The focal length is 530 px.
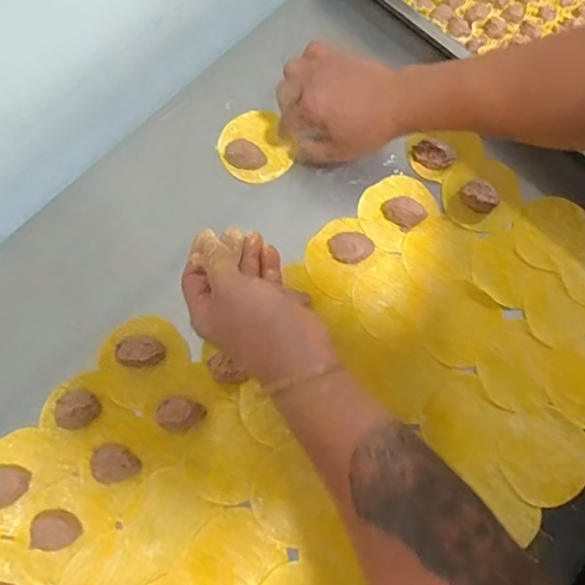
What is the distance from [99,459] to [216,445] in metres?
0.099

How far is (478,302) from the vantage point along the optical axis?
507mm

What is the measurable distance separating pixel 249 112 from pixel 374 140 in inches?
6.81

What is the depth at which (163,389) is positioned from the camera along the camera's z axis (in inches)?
20.55

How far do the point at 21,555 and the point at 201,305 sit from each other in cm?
28.1

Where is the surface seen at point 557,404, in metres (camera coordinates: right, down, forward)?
(0.247, 0.104, 0.476)

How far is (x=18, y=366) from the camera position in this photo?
720 mm

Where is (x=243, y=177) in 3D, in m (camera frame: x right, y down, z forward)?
(-0.051, -0.124, 0.568)

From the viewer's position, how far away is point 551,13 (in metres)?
0.552

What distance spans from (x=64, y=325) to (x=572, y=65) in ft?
2.235

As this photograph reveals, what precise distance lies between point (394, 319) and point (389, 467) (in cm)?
19.9

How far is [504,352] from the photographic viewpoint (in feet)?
1.618

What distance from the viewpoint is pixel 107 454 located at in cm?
49.3

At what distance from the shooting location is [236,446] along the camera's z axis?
0.495 m

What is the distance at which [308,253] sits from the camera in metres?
0.536

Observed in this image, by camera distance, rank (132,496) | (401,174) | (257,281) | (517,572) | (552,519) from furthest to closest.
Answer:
1. (401,174)
2. (132,496)
3. (552,519)
4. (257,281)
5. (517,572)

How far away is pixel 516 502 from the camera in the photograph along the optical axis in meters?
0.460

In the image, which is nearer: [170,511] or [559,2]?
[170,511]

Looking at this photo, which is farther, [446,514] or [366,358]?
[366,358]

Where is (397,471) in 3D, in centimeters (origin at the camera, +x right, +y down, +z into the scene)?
(6.6, 11.0, 33.1)

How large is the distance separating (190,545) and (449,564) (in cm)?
26.3

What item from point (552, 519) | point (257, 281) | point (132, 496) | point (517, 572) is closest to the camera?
point (517, 572)
